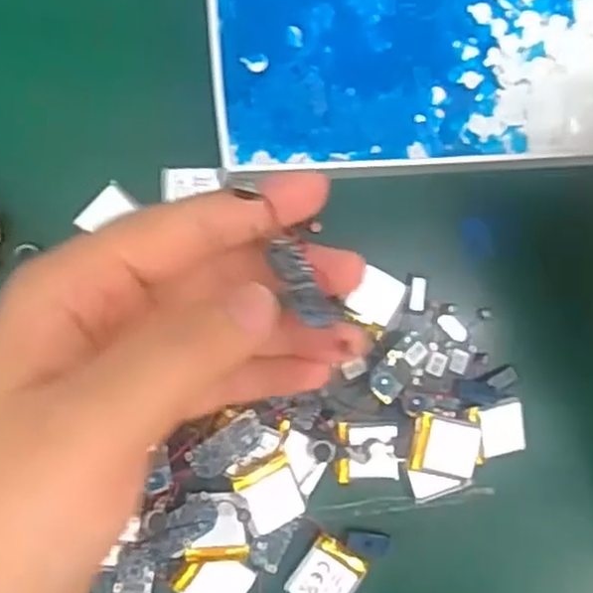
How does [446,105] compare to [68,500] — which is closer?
[68,500]

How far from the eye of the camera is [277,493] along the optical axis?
0.861ft

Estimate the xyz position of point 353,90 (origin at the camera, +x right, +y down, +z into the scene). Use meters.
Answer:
(0.021, -0.077, 0.278)

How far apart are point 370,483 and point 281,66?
0.514 ft

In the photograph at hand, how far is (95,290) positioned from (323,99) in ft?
0.441

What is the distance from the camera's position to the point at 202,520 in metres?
0.259

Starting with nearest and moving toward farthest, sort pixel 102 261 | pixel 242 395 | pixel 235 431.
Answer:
pixel 102 261 → pixel 242 395 → pixel 235 431

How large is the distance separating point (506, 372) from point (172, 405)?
0.159m

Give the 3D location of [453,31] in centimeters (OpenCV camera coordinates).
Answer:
(6.1, -10.3, 28.6)

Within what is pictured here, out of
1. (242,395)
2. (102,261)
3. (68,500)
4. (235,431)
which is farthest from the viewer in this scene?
(235,431)

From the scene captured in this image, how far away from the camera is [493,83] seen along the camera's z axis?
11.22 inches

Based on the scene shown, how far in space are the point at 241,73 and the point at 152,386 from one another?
151 millimetres

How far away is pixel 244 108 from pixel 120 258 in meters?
0.109

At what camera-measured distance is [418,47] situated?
28.3 cm

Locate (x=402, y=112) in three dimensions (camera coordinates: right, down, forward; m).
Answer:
(0.041, -0.070, 0.282)

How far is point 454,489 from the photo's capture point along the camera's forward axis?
277mm

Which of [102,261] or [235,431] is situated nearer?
[102,261]

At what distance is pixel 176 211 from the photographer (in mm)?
191

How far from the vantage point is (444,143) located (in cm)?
28.5

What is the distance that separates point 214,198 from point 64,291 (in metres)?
0.046

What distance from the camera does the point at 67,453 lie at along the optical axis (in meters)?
0.152

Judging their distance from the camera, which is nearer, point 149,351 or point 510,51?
point 149,351

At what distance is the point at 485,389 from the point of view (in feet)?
0.906
